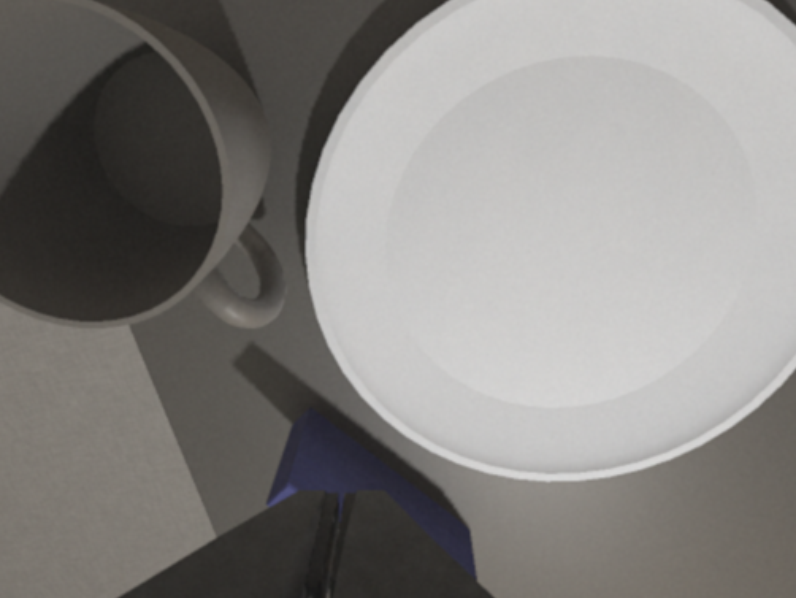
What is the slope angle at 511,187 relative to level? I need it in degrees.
0
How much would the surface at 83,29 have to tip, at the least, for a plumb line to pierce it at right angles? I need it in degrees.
84
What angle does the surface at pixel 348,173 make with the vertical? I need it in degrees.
66
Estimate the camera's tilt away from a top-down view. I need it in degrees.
23
